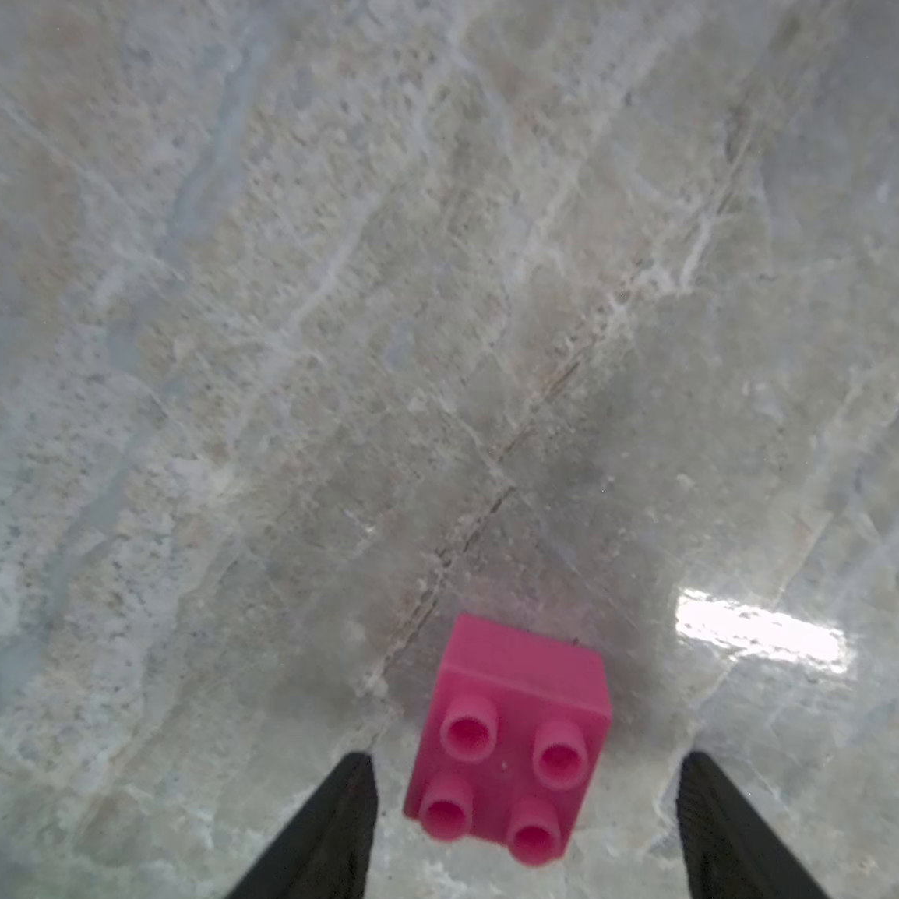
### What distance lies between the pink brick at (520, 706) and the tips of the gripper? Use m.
roughly 0.016m

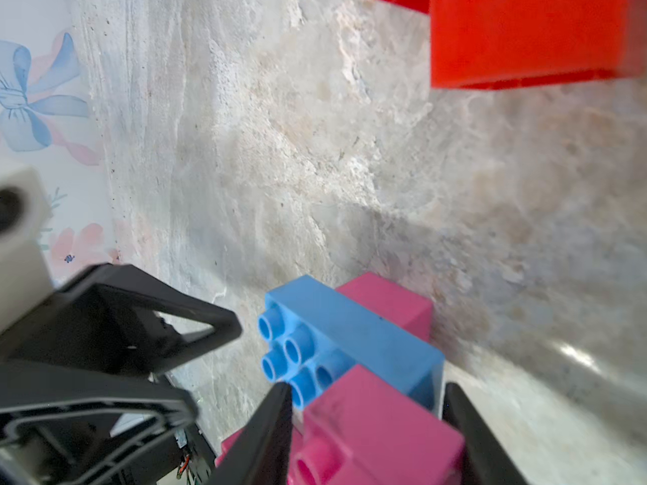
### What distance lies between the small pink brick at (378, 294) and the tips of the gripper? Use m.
roughly 0.035m

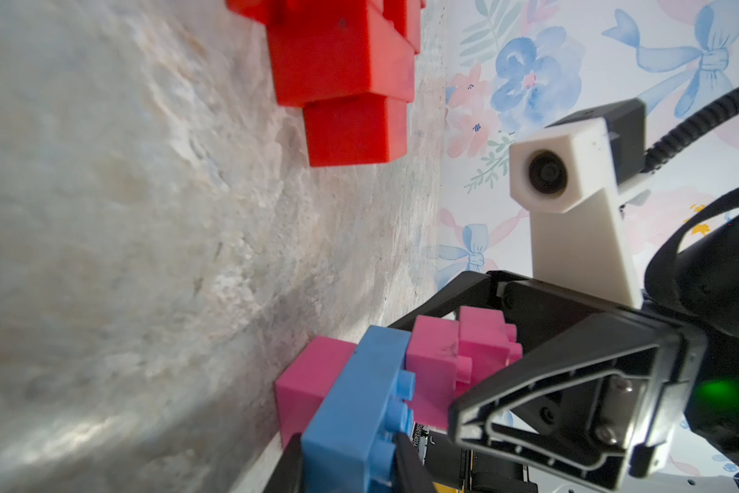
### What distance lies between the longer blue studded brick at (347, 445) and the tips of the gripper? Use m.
roughly 0.020m

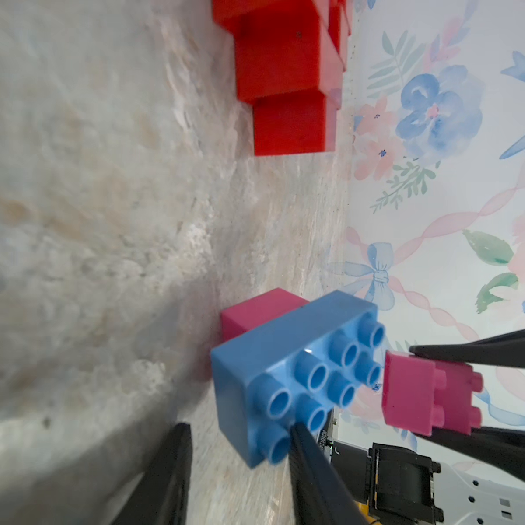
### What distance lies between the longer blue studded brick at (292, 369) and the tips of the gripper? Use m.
roughly 0.029m

